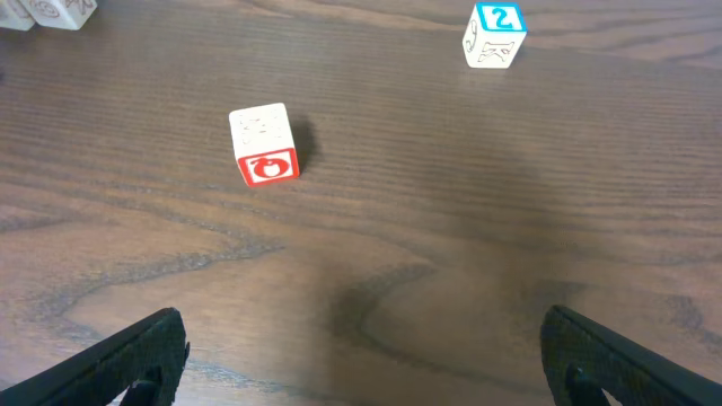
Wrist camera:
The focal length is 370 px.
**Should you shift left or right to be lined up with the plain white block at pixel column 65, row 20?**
Should be left.

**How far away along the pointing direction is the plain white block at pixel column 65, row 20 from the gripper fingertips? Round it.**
8in ahead.

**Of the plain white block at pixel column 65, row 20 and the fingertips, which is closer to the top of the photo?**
The plain white block at pixel column 65, row 20 is nearer the top of the photo than the fingertips.

